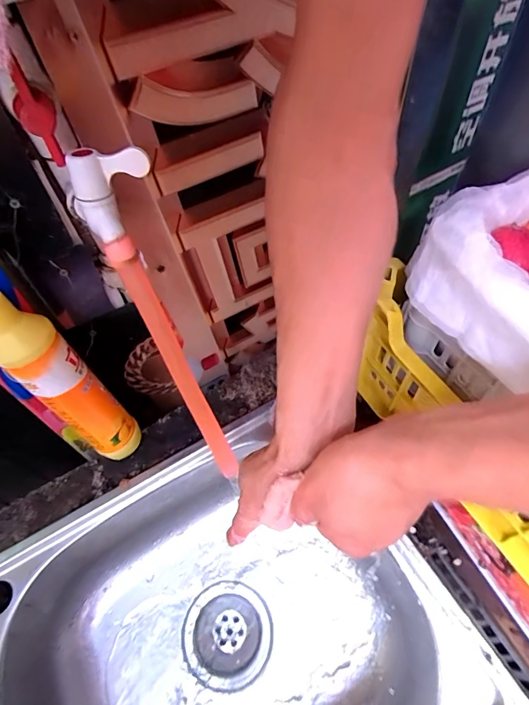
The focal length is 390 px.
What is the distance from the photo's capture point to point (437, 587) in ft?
1.244

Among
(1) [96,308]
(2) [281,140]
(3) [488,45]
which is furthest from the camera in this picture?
(3) [488,45]

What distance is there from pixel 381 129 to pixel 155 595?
1.850 feet

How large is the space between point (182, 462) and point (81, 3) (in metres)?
0.416

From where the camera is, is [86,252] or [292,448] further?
[86,252]

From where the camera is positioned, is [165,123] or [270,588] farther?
[270,588]

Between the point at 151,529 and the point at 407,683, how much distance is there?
0.326 m

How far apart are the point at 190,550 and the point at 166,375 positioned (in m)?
0.241

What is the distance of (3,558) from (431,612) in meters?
0.437

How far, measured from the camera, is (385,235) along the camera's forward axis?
276 mm

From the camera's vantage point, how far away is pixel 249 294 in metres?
0.537

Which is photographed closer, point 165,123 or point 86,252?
point 165,123

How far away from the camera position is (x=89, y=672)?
460mm

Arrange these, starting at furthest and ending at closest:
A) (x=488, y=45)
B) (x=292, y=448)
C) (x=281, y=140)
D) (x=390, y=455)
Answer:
(x=488, y=45), (x=292, y=448), (x=281, y=140), (x=390, y=455)

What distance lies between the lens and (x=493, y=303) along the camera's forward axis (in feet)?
0.756

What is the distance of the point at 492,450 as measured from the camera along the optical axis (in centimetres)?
17.2

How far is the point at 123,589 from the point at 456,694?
0.382 m

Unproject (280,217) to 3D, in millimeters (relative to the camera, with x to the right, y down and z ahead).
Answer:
(11, -93, 270)

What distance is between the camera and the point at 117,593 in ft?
1.635

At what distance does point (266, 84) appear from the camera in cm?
36.8

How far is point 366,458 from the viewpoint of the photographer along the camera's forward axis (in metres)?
0.215

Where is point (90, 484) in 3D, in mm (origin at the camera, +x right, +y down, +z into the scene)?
(-203, 154, 460)

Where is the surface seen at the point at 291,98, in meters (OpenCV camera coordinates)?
(0.017, -0.160, 0.249)
